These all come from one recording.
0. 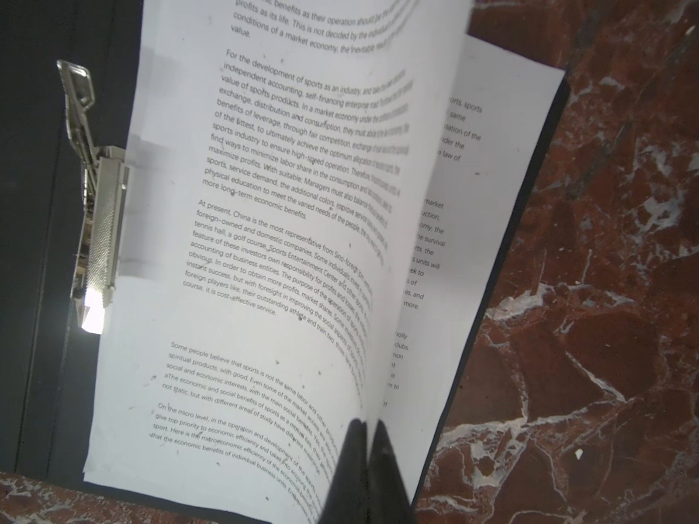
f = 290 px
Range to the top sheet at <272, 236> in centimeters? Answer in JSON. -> {"result_cm": 17}
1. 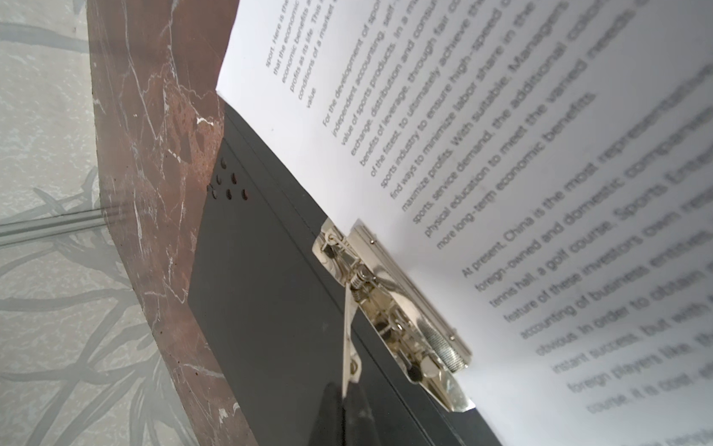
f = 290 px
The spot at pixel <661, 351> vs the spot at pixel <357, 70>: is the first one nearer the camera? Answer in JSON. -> {"result": true}
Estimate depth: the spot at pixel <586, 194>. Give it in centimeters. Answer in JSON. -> {"result_cm": 8}
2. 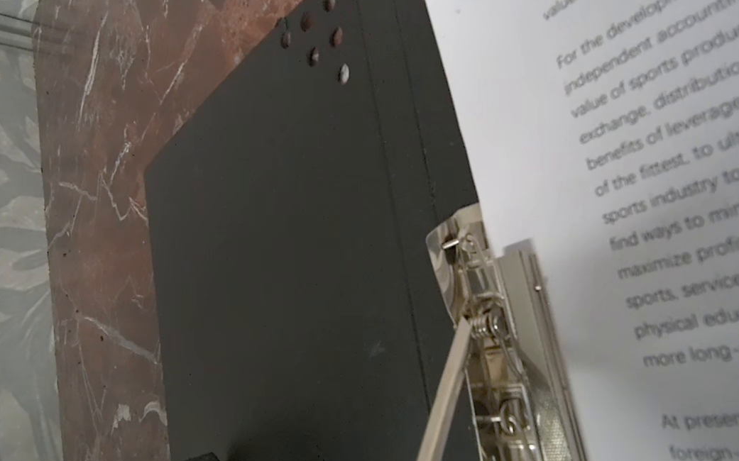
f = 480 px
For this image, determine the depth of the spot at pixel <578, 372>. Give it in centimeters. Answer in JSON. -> {"result_cm": 12}
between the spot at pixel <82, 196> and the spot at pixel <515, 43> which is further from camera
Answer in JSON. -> {"result": "spot at pixel <82, 196>"}
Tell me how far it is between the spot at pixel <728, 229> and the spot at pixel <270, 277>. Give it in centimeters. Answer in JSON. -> {"result_cm": 18}
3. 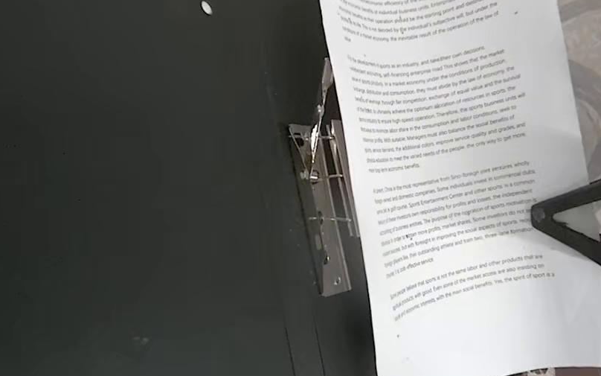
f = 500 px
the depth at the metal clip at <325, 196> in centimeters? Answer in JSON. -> {"result_cm": 31}
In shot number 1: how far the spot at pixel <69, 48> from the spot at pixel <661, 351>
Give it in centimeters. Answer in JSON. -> {"result_cm": 63}
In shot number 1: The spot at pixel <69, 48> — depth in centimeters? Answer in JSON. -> {"result_cm": 39}
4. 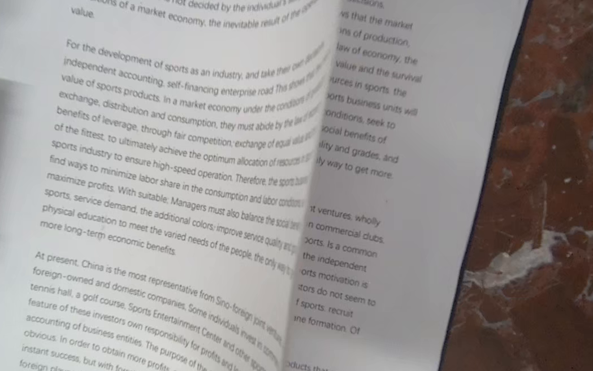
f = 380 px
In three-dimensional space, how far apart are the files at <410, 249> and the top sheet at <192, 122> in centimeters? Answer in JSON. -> {"result_cm": 11}
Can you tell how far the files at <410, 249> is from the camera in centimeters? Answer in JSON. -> {"result_cm": 17}
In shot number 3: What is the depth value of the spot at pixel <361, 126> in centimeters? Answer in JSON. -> {"result_cm": 34}
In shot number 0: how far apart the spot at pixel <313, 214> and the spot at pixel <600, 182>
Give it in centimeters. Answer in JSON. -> {"result_cm": 17}
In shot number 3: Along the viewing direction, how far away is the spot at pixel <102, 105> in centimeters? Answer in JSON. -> {"result_cm": 24}
